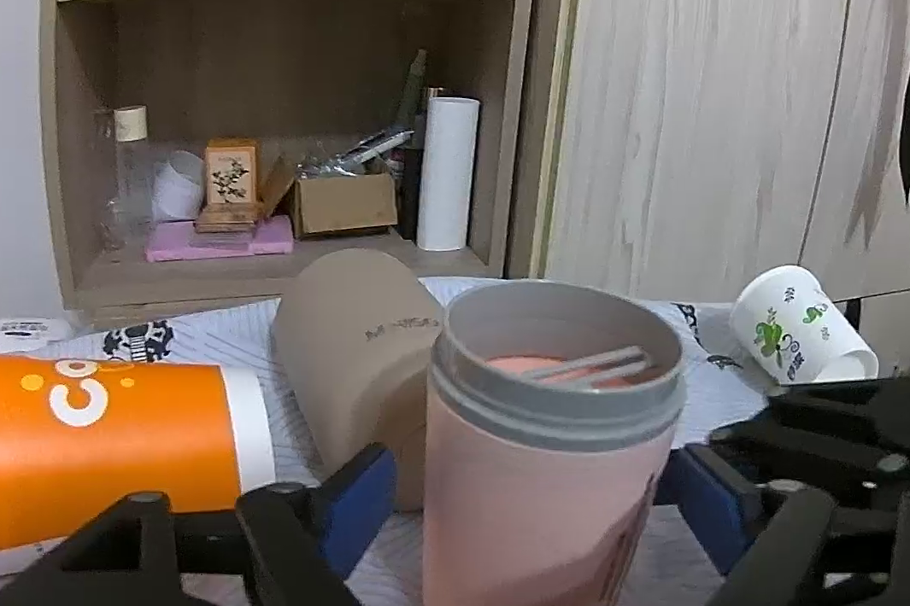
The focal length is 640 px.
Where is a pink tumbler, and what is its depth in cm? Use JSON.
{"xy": [547, 459], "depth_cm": 12.7}
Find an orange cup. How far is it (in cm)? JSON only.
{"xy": [6, 451], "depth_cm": 14.0}
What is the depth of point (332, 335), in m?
0.230
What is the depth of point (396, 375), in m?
0.209
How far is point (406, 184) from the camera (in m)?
0.754
